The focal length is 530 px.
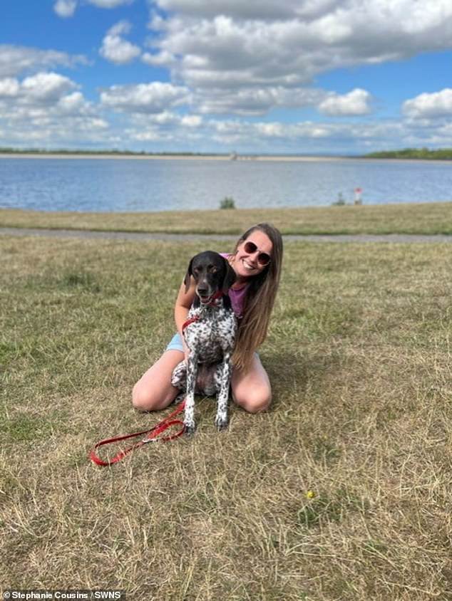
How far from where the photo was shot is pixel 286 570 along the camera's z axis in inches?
95.4

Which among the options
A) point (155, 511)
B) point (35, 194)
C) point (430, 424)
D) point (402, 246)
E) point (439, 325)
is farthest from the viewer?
point (35, 194)

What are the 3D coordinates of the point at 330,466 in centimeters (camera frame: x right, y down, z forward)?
(65, 102, 325)

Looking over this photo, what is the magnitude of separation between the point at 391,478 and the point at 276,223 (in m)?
14.2

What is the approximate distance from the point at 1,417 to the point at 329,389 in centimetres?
257

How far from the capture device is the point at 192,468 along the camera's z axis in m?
3.22

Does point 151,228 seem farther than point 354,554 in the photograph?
Yes

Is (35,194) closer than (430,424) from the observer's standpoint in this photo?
No

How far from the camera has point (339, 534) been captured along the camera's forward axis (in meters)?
2.62

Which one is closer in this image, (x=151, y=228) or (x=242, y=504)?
(x=242, y=504)

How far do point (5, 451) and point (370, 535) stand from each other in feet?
7.56

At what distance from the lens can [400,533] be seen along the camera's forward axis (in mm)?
2625

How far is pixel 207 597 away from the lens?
89.4 inches

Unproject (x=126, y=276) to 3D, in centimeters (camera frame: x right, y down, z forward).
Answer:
(-160, -38, 848)

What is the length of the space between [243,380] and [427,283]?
482 centimetres

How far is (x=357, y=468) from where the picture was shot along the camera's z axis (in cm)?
320

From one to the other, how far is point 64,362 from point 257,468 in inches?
97.6

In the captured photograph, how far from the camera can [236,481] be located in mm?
3076

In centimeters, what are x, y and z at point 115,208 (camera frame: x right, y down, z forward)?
(-647, -542, 3092)

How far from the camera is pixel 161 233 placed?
15117 mm

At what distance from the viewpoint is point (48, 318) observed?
6.30 m

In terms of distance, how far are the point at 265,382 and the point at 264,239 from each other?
110 cm

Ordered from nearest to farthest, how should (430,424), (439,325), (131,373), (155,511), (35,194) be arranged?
(155,511)
(430,424)
(131,373)
(439,325)
(35,194)
